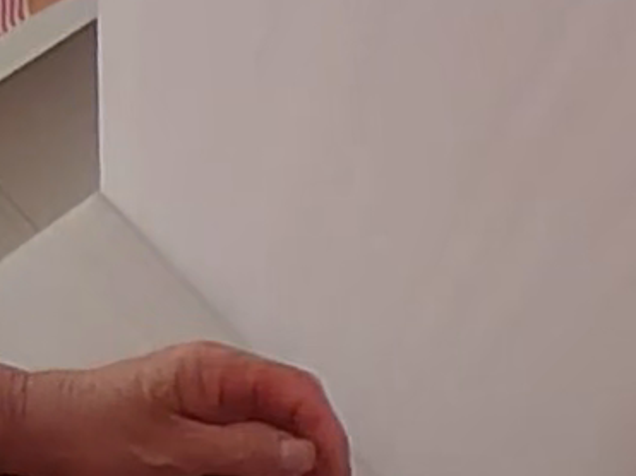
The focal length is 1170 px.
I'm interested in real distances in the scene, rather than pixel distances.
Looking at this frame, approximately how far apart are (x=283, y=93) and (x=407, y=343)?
151mm

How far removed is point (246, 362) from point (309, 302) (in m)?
0.24

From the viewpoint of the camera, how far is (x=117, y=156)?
0.72 metres

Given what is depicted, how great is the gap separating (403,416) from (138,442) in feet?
0.85

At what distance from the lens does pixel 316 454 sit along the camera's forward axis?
0.46 metres

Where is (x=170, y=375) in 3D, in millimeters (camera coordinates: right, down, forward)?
(-57, 53, 451)

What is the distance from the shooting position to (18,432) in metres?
0.45

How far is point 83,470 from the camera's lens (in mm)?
450

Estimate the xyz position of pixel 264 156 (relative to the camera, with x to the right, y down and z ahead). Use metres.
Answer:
(-0.030, -0.046, 0.664)

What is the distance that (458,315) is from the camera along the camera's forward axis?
1.973 feet

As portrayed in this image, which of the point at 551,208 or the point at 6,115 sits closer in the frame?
the point at 551,208

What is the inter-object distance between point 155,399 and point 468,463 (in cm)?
25.2

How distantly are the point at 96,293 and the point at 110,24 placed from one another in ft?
0.60

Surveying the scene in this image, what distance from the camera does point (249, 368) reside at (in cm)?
45.7

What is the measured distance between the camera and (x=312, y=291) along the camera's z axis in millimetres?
690

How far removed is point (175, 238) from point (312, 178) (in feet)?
0.41

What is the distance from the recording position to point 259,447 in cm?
45.1

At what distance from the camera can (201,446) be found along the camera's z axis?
44.7 cm

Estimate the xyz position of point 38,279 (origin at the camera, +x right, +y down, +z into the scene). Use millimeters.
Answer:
(-182, 28, 754)
